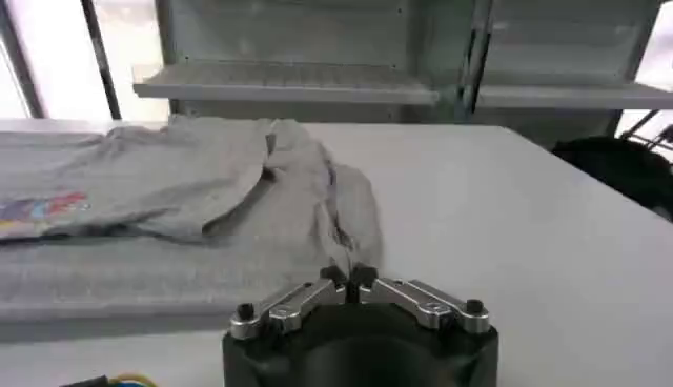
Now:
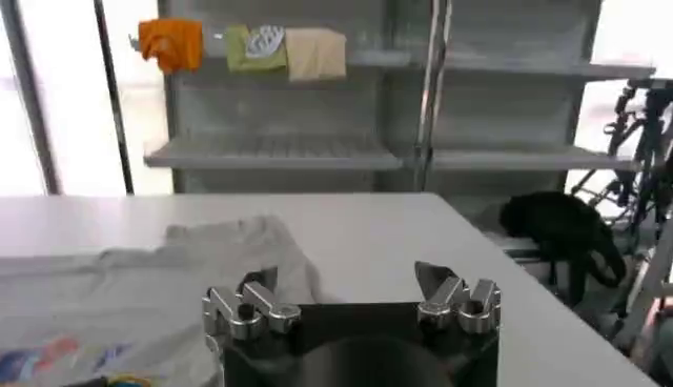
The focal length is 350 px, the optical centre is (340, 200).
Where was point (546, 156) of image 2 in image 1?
[607, 93]
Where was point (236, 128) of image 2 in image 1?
[241, 55]
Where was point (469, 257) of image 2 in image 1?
[592, 213]
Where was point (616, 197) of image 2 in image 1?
[670, 145]
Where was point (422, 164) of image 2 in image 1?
[466, 98]
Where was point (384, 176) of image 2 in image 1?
[414, 112]
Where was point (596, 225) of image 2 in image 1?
[665, 176]
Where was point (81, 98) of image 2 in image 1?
[59, 17]
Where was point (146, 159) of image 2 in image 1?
[136, 87]
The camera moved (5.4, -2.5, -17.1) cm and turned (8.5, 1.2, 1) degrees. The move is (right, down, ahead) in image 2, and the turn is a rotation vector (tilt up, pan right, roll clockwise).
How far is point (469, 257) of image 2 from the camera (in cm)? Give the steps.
Match in image 1: (592, 213)
Lens distortion: small
Without the rotation = (592, 213) rotated by (-8.5, -1.2, -1) degrees = (585, 261)
Parallax in x = 585 - 469 = 116 px
Pixels from centre = 585 - 340 = 245 px
Depth = (focal length * move right - pixels from centre * move ahead) / parallax = (350 * 5.4 - 245 * (-17.1)) / 116 = (1890 - (-4189.5)) / 116 = 6079.5 / 116 = 52.4 cm
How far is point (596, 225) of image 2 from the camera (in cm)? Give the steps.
Match in image 1: (665, 176)
Lens distortion: small
Without the rotation = (665, 176) rotated by (-8.5, -1.2, -1) degrees = (652, 222)
Parallax in x = 652 - 596 = 56 px
Pixels from centre = 652 - 340 = 312 px
Depth = (focal length * move right - pixels from centre * move ahead) / parallax = (350 * 5.4 - 312 * (-17.1)) / 56 = (1890 - (-5335.2)) / 56 = 7225.2 / 56 = 129.0 cm
